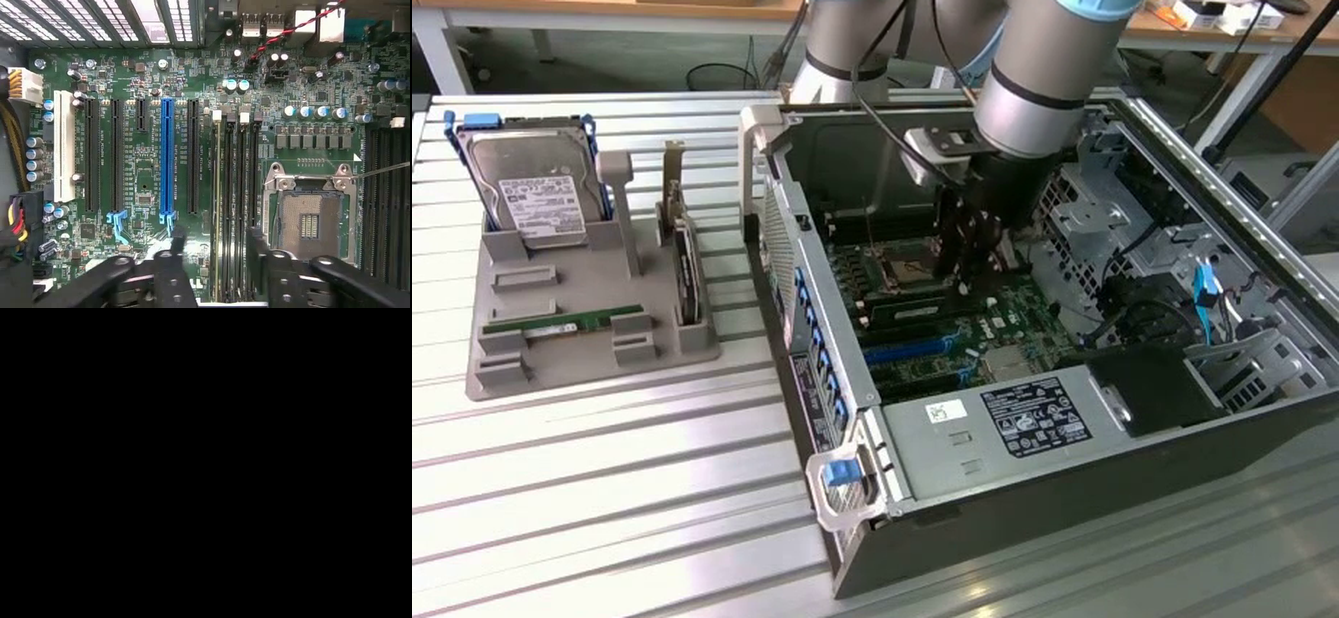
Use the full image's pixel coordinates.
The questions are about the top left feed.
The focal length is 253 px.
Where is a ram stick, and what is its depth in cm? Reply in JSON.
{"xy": [217, 193], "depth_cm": 20.3}
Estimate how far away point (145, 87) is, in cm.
20.5
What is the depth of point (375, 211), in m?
0.20
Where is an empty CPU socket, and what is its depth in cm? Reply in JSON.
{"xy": [309, 219], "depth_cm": 20.5}
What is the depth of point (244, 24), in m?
0.19
